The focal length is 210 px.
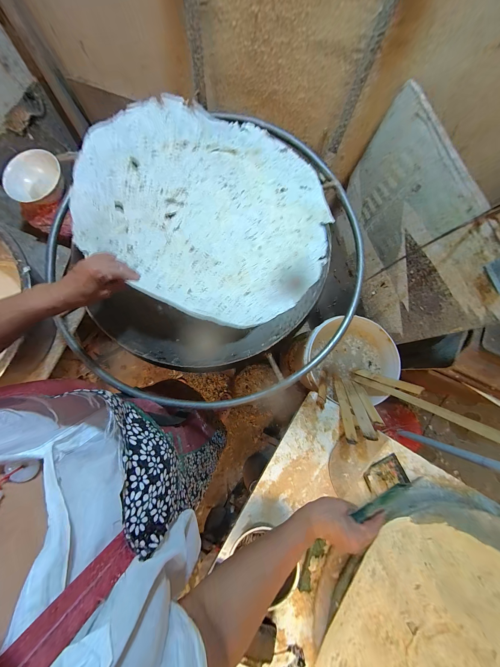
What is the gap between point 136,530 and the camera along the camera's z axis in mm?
188

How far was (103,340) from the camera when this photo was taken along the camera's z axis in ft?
4.27

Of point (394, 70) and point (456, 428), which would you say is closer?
point (394, 70)

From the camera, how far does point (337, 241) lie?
35.39 inches

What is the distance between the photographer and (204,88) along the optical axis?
0.62 metres

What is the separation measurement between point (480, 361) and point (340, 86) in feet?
3.34

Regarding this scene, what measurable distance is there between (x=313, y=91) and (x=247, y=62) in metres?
0.20

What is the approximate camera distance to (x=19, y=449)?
0.597 ft

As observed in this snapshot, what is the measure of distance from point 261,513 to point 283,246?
0.71 meters

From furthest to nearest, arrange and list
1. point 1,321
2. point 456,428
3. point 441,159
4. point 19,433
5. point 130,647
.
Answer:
1. point 456,428
2. point 441,159
3. point 1,321
4. point 19,433
5. point 130,647

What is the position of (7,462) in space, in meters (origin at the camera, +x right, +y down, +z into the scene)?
(-0.196, 0.104, 0.171)

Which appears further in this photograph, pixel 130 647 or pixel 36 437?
pixel 36 437

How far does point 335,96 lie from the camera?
587 millimetres

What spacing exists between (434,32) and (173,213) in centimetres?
66.2

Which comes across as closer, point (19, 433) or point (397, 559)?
point (19, 433)

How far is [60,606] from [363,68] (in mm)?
927

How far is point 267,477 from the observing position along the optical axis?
1.941 ft

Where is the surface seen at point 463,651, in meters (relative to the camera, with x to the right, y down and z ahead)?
(0.488, 0.727, 0.485)

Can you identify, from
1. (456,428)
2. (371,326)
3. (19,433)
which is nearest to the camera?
(19,433)

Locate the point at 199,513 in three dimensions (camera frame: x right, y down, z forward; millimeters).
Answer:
(-266, 937, 1107)

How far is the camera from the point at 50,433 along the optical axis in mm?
205

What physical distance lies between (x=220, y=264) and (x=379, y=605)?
87.6 cm

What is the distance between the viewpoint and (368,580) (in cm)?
49.6
